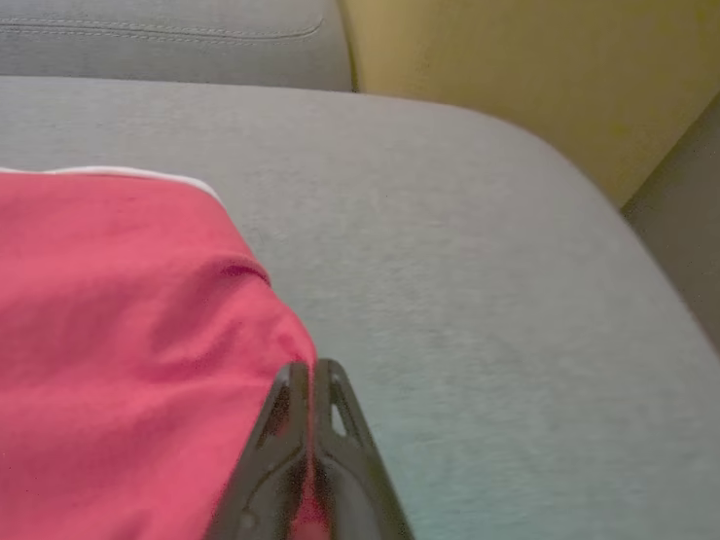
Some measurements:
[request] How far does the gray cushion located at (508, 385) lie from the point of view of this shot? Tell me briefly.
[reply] 0.177 m.
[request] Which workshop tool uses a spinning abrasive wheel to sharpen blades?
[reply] A bench grinder
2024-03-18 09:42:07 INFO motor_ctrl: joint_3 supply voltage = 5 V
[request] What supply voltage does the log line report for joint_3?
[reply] 5 V
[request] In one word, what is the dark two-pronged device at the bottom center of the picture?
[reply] Gripper
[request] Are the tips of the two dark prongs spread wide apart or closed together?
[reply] The tips are closed together.
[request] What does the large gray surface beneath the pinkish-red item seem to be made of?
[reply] Woven fabric
